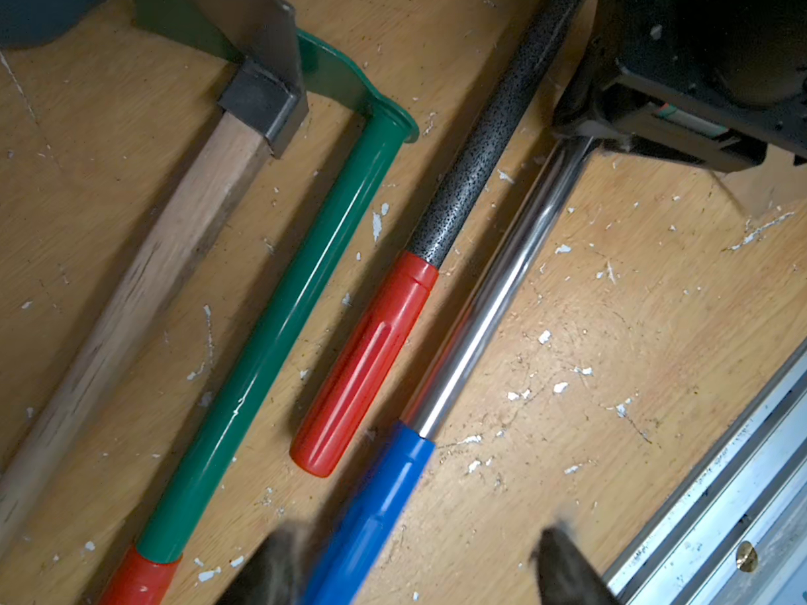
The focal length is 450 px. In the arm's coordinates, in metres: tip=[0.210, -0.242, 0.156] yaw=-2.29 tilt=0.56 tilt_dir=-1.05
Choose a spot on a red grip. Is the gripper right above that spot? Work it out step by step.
Red grip: pixel (365, 367)
Going straight down, the gripper lands at: (350, 421)
Error right in the image ≈ 0.008 m
Error up in the image ≈ 0.024 m
Image right, in the arm's axes = (cos(yaw), sin(yaw)) = (cos(-2.29), sin(-2.29)) = (-0.659, -0.752)
Image up, in the arm's axes = (-sin(yaw), cos(yaw)) = (0.752, -0.659)
Move = error right * image right + error up * image up = 0.008 * (-0.659, -0.752) + 0.024 * (0.752, -0.659) = (0.013, -0.022) m
Target = tip + move = (0.210, -0.242) + (0.013, -0.022) = (0.223, -0.264) m
Length of the move = sqrt(0.013^2 + (-0.022)^2) = 0.026 m
Lined up (within 0.02 m)? 0.026 >= 0.02, so no
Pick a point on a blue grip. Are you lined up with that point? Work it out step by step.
Blue grip: pixel (367, 517)
Going straight down, the gripper lands at: (350, 421)
Error right in the image ≈ 0.008 m
Error up in the image ≈ -0.044 m
Image right, in the arm's axes = (cos(yaw), sin(yaw)) = (cos(-2.29), sin(-2.29)) = (-0.659, -0.752)
Image up, in the arm's axes = (-sin(yaw), cos(yaw)) = (0.752, -0.659)
Move = error right * image right + error up * image up = 0.008 * (-0.659, -0.752) + (-0.044) * (0.752, -0.659) = (-0.038, 0.023) m
Target = tip + move = (0.210, -0.242) + (-0.038, 0.023) = (0.172, -0.219) m
Length of the move = sqrt((-0.038)^2 + 0.023^2) = 0.044 m
Lined up (within 0.02 m)? 0.044 >= 0.02, so no
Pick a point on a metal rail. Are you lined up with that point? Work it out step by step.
Metal rail: pixel (788, 517)
Going straight down, the gripper lands at: (350, 421)
Error right in the image ≈ 0.278 m
Error up in the image ≈ -0.072 m
Image right, in the arm's axes = (cos(yaw), sin(yaw)) = (cos(-2.29), sin(-2.29)) = (-0.659, -0.752)
Image up, in the arm's axes = (-sin(yaw), cos(yaw)) = (0.752, -0.659)
Move = error right * image right + error up * image up = 0.278 * (-0.659, -0.752) + (-0.072) * (0.752, -0.659) = (-0.237, -0.162) m
Target = tip + move = (0.210, -0.242) + (-0.237, -0.162) = (-0.027, -0.404) m
Length of the move = sqrt((-0.237)^2 + (-0.162)^2) = 0.287 m
Lined up (within 0.02 m)? 0.287 >= 0.02, so no
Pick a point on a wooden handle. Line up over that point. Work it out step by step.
Wooden handle: pixel (140, 280)
Going straight down, the gripper lands at: (350, 421)
Error right in the image ≈ -0.095 m
Error up in the image ≈ 0.063 m
Image right, in the arm's axes = (cos(yaw), sin(yaw)) = (cos(-2.29), sin(-2.29)) = (-0.659, -0.752)
Image up, in the arm's axes = (-sin(yaw), cos(yaw)) = (0.752, -0.659)
Move = error right * image right + error up * image up = -0.095 * (-0.659, -0.752) + 0.063 * (0.752, -0.659) = (0.110, 0.030) m
Target = tip + move = (0.210, -0.242) + (0.110, 0.030) = (0.320, -0.212) m
Length of the move = sqrt(0.110^2 + 0.030^2) = 0.114 m
Lined up to begin with (within 0.02 m)? 0.114 >= 0.02, so no
